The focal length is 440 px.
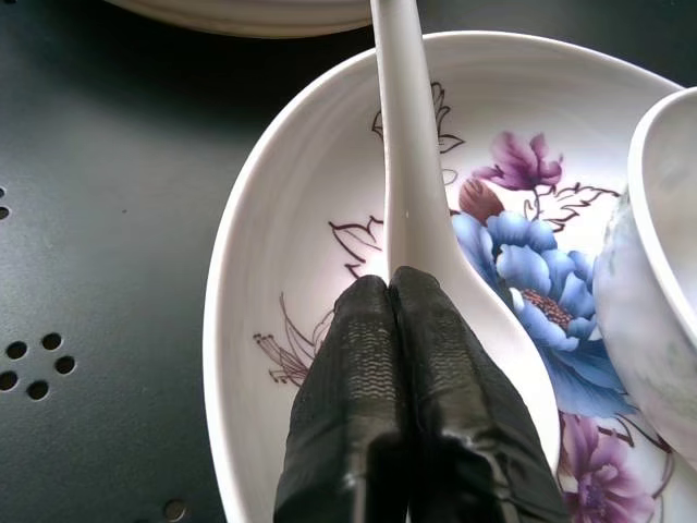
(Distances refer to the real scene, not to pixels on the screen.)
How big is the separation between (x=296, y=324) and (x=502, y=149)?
10.2 cm

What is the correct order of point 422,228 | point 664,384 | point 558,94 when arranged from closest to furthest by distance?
point 664,384 → point 422,228 → point 558,94

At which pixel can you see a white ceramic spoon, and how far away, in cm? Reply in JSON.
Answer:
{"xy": [405, 165], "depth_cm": 12.4}

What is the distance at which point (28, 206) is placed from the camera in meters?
0.130

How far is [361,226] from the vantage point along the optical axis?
13.6 cm

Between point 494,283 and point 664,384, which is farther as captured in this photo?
point 494,283

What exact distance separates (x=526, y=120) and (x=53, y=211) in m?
0.162

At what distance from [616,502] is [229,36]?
0.207m

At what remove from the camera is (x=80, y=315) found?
0.119m

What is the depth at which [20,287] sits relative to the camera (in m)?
0.119

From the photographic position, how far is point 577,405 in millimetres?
125

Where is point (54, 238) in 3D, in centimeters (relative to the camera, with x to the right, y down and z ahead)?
(-8.5, -0.5, 12.7)

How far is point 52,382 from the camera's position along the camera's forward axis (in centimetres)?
11.1

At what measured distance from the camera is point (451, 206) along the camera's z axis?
0.492 ft

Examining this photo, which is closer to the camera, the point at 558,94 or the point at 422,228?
the point at 422,228

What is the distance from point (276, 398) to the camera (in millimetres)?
99

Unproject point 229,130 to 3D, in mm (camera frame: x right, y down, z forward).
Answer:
(-43, -46, 159)

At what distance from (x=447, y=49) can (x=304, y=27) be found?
5.1cm
